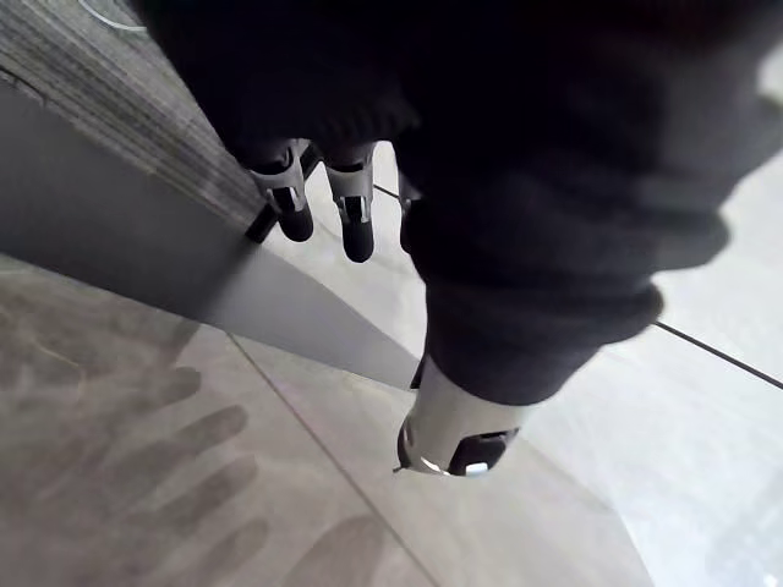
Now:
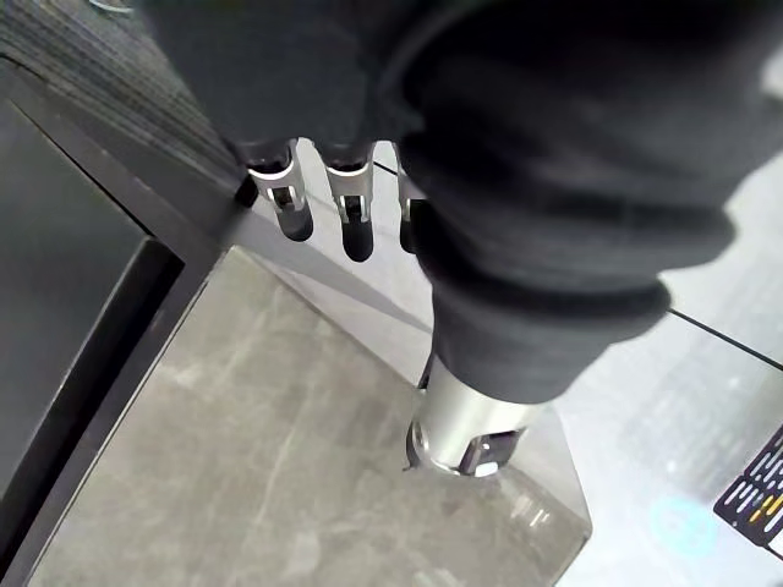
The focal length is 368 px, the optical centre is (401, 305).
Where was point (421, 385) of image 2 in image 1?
on the gripper
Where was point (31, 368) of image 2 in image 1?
out of view
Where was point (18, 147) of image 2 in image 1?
out of view
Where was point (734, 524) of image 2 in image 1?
out of view
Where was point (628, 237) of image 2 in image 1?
on the gripper
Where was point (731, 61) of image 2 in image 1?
on the gripper
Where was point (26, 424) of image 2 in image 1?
out of view
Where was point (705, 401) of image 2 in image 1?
out of view
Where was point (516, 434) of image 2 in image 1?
on the gripper
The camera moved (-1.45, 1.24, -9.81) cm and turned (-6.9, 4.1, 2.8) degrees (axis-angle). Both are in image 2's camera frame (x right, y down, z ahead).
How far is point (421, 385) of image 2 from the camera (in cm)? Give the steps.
Same point in image 1: it moves with the camera, so can't triangulate
Depth ~ 11.3 cm
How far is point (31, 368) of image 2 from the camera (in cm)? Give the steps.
Same point in image 1: out of view, so can't triangulate
Depth ~ 16.8 cm
